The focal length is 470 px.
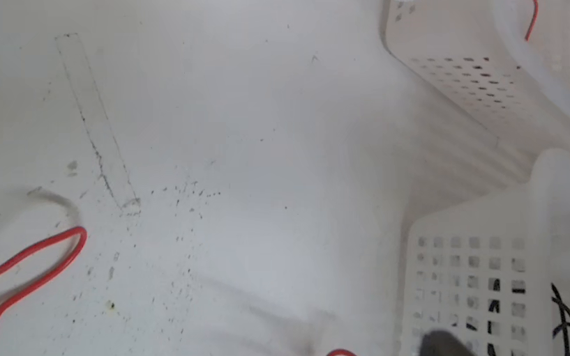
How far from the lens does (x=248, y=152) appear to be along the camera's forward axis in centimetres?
27.6

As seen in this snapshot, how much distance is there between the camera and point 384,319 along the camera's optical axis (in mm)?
347

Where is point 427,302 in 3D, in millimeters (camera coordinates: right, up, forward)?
(85, -70, 331)

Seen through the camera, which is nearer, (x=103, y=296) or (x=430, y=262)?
(x=103, y=296)

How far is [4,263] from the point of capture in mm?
187

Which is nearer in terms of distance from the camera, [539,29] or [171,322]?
[171,322]

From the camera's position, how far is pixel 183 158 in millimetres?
247

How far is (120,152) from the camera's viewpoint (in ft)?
0.73

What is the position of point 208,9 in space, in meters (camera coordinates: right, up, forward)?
(-0.045, 0.092, 0.260)

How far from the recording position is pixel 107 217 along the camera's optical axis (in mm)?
218

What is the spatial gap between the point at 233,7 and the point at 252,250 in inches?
5.32

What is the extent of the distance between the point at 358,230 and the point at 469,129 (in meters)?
0.16

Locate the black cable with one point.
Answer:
[567, 331]

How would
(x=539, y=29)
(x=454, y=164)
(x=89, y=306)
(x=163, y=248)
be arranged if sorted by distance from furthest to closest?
(x=539, y=29)
(x=454, y=164)
(x=163, y=248)
(x=89, y=306)

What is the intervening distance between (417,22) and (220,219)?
18.8 cm

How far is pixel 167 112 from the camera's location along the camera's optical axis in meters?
0.24

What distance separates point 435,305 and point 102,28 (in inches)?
9.96

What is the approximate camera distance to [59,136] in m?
0.20
